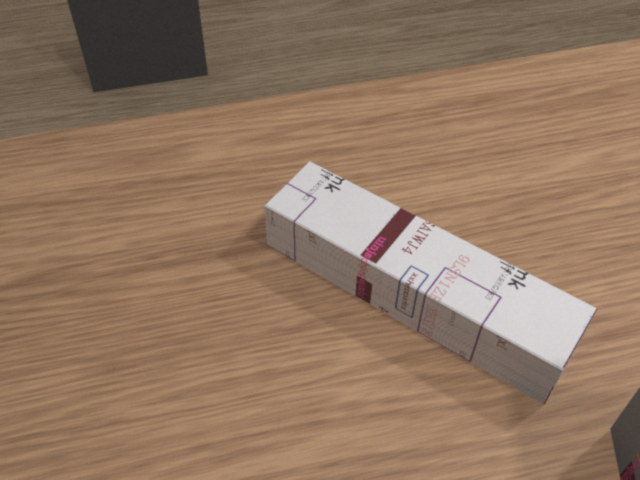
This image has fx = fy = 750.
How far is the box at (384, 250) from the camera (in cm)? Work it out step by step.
True span: about 19.3 cm
Edges: (279, 191), (571, 356)
Span in pixels = sqrt((571 - 279)^2 + (356 - 191)^2) = 335 px
Depth = focal length * true span / span in pixels = 750 * 19.3 / 335 = 43.2 cm
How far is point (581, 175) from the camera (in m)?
0.53
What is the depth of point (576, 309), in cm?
41.1
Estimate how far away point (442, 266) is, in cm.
42.8
